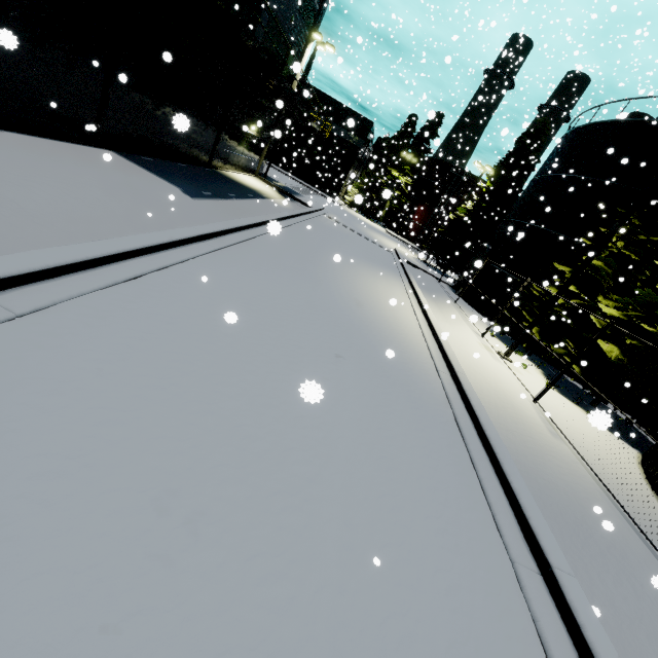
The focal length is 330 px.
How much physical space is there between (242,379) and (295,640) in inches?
112

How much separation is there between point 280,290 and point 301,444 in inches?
188

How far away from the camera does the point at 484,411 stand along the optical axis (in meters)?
7.15

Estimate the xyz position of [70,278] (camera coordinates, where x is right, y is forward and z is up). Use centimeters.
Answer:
(-355, 452, 70)

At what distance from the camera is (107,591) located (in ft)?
7.12

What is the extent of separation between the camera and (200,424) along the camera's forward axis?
365 centimetres

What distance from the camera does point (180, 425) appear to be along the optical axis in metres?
3.50

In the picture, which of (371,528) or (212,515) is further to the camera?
(371,528)

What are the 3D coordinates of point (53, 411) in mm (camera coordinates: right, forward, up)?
(-2490, 2979, -749)

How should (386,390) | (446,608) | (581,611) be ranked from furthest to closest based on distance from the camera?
(386,390) > (581,611) > (446,608)

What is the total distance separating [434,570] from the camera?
11.5ft

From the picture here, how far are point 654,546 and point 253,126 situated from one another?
24796 mm

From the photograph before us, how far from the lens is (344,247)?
18.5m

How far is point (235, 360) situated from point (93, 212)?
5263 mm

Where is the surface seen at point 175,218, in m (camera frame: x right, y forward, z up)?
(-4.45, 9.52, 3.20)

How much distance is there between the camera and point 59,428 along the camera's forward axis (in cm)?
287

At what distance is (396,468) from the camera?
181 inches

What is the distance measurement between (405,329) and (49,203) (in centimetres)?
929

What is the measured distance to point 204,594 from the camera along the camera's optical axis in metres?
2.38

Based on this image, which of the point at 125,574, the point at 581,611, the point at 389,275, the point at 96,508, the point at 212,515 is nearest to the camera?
the point at 125,574

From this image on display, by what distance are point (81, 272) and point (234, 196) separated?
39.3 feet

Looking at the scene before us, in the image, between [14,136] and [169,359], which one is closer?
[169,359]

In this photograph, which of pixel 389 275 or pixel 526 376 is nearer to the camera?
pixel 526 376
